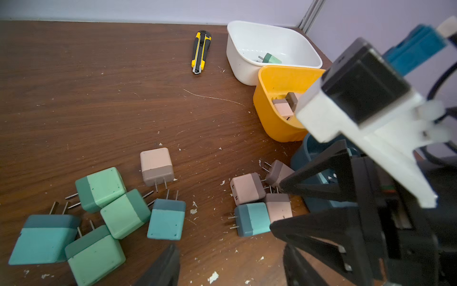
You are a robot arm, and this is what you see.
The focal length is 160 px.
Query: Ignoring left-right and up-down, how far ahead of the fingers along the tool axis is the yellow bin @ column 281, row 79? No need to be exact.
Result: 36 cm
Query: For pointing straight at the yellow bin, is the needed shift up or down in the camera frame?
Result: up
Query: How far should the end effector advance along its axis to be level with the teal-blue plug @ column 48, row 232? No need to be exact.
Result: 6 cm
Query: left/right distance from the fingertips to the teal-blue plug @ column 48, row 232
No need to be exact.
Result: left 19 cm
Query: left/right distance from the fingertips to the yellow bin
No need to be exact.
Result: right 13 cm
